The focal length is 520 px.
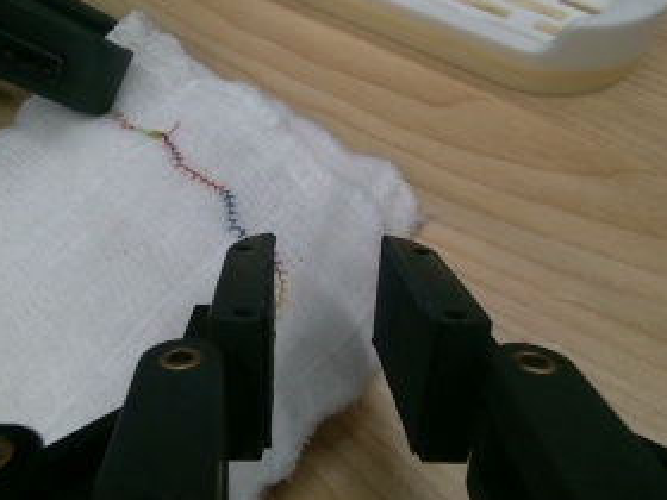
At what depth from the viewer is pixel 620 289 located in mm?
137

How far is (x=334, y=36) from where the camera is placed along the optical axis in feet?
0.647

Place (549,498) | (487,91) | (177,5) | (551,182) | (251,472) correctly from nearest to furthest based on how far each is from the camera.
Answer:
(549,498) → (251,472) → (551,182) → (487,91) → (177,5)

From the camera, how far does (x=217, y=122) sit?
0.515 feet

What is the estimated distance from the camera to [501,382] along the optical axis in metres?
0.068

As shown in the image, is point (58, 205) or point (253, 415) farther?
point (58, 205)

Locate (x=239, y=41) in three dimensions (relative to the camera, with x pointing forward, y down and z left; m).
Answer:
(0.196, -0.079, 0.036)

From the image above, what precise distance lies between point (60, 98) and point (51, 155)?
0.059ft

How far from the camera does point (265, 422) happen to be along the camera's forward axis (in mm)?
77

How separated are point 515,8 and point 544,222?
84 millimetres

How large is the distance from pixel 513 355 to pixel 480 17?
0.481ft

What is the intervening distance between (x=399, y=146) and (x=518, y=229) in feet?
0.145

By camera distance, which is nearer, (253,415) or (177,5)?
(253,415)

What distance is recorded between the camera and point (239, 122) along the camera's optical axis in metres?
0.156

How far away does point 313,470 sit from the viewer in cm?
11.1

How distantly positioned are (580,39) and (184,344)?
152 millimetres

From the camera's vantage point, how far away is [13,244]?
0.139 meters

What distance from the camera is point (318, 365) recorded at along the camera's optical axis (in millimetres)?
107

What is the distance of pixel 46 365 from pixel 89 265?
0.093ft

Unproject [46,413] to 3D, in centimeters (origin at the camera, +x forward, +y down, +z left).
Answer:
(9.7, 3.3, 5.7)

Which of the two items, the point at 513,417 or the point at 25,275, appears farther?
the point at 25,275

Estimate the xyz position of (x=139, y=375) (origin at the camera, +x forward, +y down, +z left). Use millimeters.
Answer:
(63, 16, 25)

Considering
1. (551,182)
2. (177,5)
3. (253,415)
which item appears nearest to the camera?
(253,415)
